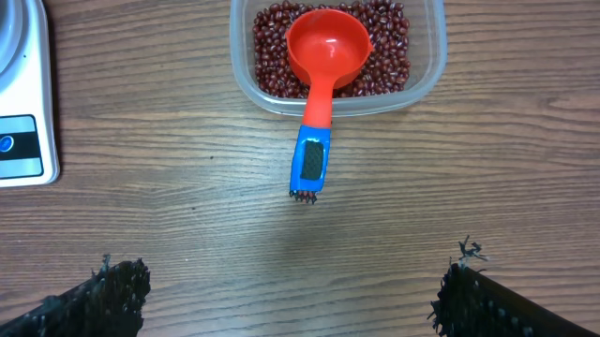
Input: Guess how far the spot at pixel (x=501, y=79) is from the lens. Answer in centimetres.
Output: approx. 30.0cm
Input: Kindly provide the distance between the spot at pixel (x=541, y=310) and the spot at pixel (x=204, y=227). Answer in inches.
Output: approx. 10.5in
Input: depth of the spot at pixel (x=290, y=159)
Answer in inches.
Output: approx. 11.5in
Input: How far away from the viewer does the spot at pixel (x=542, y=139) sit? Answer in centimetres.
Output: approx. 29.8cm
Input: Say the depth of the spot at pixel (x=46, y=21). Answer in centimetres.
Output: approx. 28.1cm
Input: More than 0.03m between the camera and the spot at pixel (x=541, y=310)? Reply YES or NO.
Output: YES
